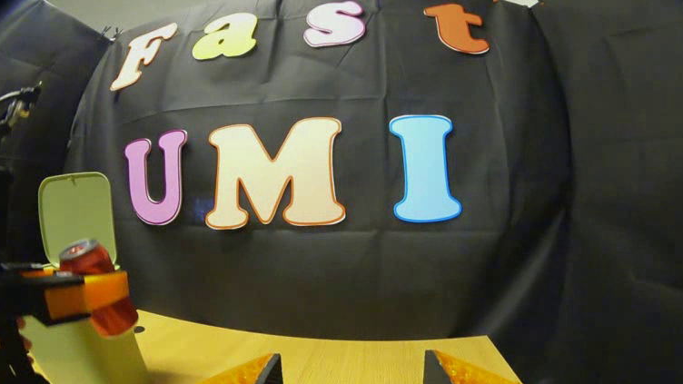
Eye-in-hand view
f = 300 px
Guess how far the spot at pixel (196,247) is from the lens. Report lengths in centimetres. Digits only.

72

Checking: how far is the spot at pixel (466,18) from my camera right now? Report lengths in centimetres. Digits only.

77

Quick one: depth of the spot at pixel (289,171)? Report lengths in centimetres. Digits only.

72

Work out how far the spot at pixel (382,135) is from the camera's viewpoint. Report lengths in centimetres. Digits only.

72

How far is the spot at pixel (466,18) from the spot at pixel (289,171)? Report lengths in centimetres. Digits only.

84

110 cm — is the spot at pixel (245,161) closer than that to the camera?

Yes

Estimate depth: the spot at pixel (183,74). Report lengths in centimetres. Digits only.

79

